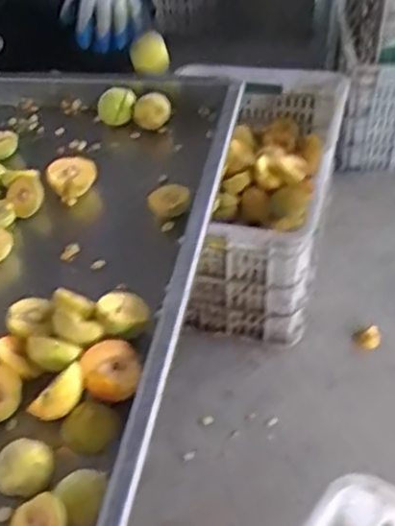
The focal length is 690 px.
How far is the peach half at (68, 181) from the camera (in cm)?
98.7
